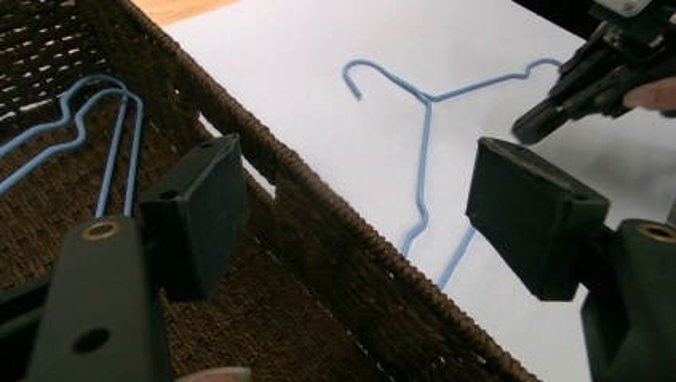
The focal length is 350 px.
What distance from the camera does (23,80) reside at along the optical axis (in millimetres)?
263

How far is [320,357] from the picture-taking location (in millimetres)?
213

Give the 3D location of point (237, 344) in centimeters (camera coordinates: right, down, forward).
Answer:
(-6.1, 9.3, 21.0)

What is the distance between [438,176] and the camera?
0.31 m

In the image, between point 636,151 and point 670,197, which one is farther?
point 636,151

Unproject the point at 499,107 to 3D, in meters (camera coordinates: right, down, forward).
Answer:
(0.179, -0.092, 0.383)

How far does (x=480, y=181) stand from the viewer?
0.11 metres

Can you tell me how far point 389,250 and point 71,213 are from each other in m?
0.23

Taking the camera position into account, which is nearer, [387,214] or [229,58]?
[387,214]

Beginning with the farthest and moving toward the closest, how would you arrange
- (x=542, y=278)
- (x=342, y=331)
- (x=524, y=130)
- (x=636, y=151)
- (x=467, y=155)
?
(x=636, y=151) > (x=467, y=155) > (x=524, y=130) > (x=342, y=331) > (x=542, y=278)

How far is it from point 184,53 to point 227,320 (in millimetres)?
157

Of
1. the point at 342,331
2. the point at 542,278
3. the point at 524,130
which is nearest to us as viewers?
the point at 542,278

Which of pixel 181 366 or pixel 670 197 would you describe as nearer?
pixel 181 366

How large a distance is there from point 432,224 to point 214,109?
0.19m

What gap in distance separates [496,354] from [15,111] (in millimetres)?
361

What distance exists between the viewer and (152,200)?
2.89 inches

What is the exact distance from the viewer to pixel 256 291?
0.753 ft

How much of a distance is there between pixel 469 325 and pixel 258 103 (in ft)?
0.90

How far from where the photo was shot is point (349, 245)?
0.15m

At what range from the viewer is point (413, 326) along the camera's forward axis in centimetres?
14.5

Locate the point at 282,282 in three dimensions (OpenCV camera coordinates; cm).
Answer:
(-3.8, 6.2, 23.6)

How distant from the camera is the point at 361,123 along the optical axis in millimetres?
335

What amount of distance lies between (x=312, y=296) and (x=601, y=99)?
264mm
